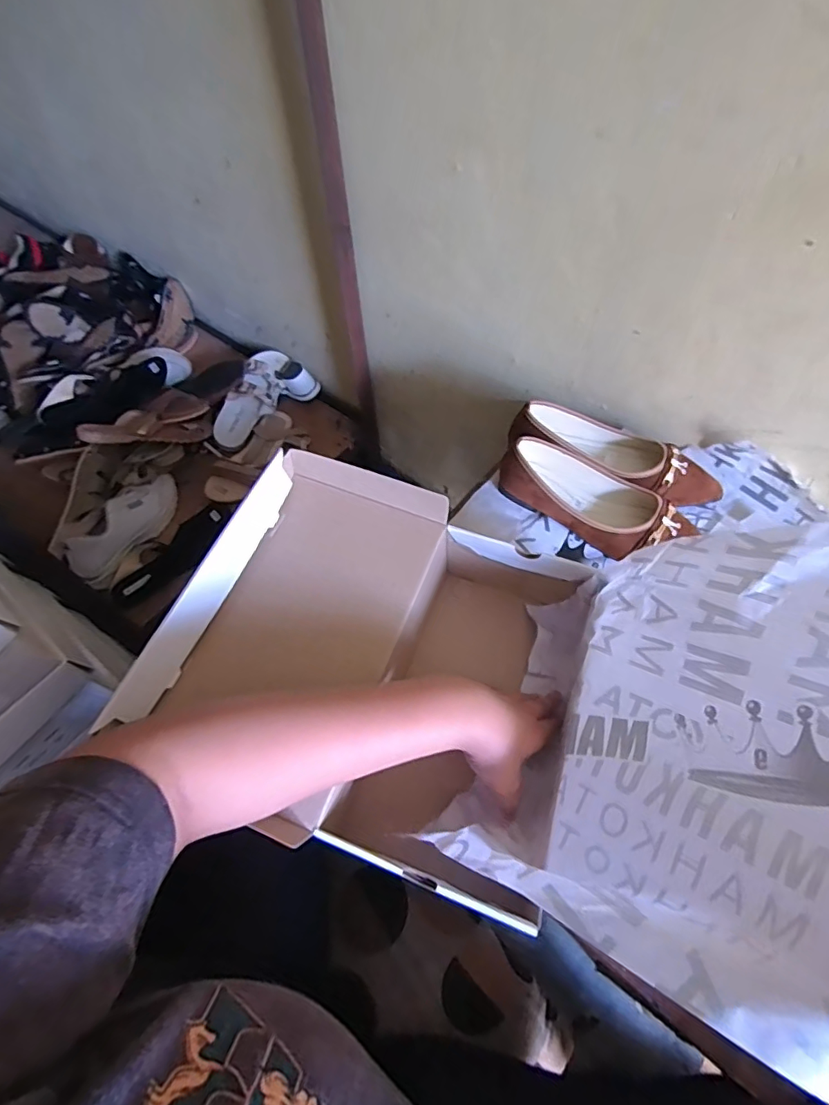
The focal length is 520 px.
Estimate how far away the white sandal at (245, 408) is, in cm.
103.8
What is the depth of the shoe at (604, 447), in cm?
61.1
